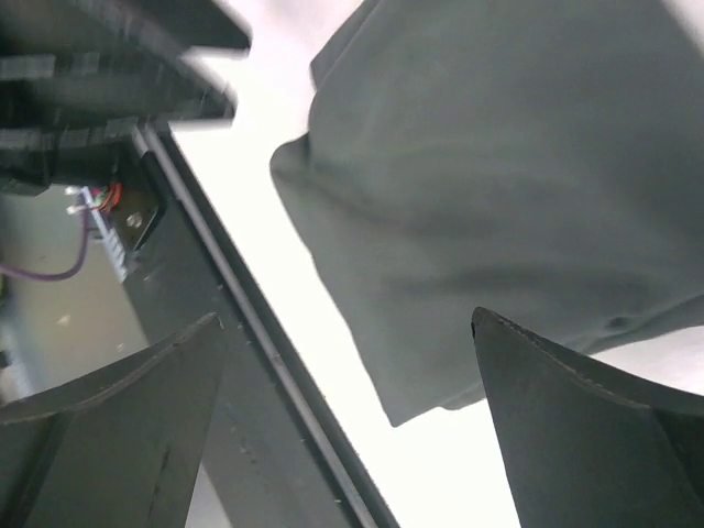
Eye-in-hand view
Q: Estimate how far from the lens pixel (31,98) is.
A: About 147 mm.
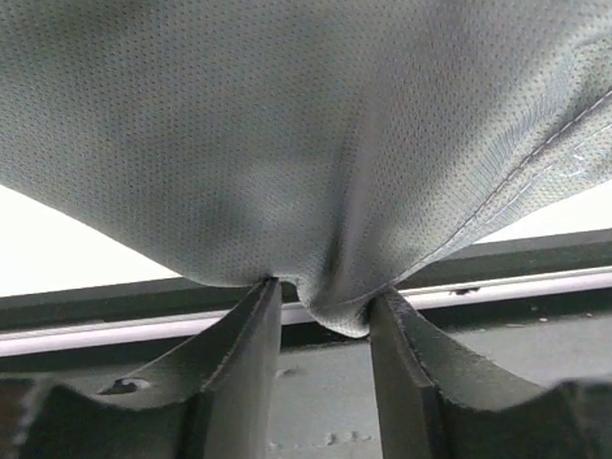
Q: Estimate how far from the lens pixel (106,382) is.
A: About 172 mm.
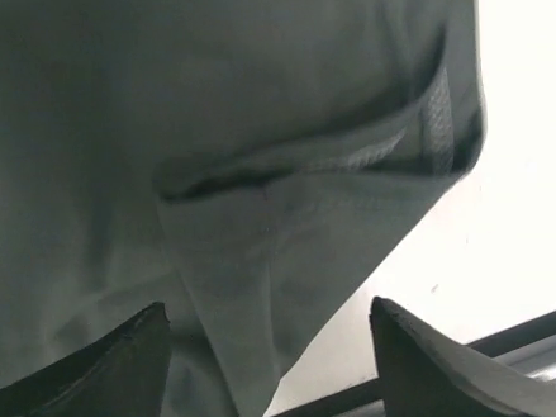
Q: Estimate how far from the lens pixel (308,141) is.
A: About 166 mm.
